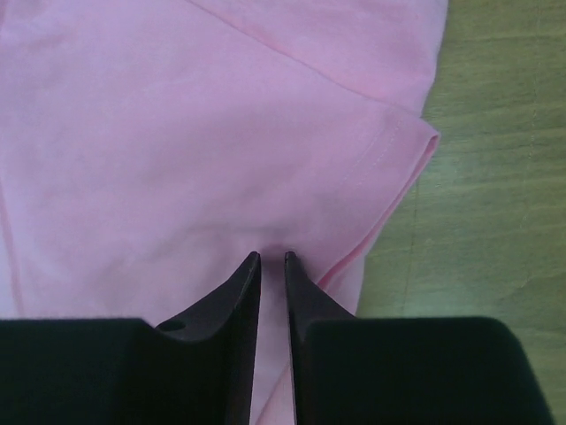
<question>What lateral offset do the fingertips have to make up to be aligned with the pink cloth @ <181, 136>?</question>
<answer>39 mm left</answer>
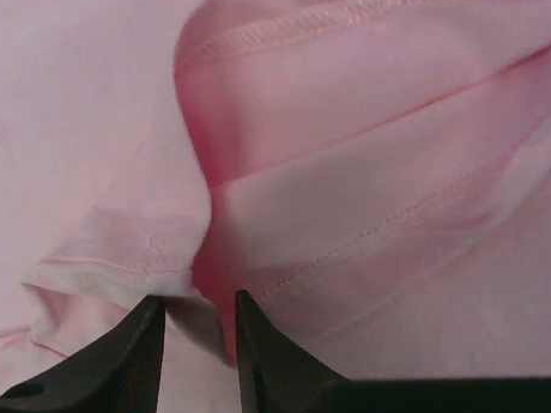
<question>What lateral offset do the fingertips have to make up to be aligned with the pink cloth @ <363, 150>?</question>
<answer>50 mm right</answer>
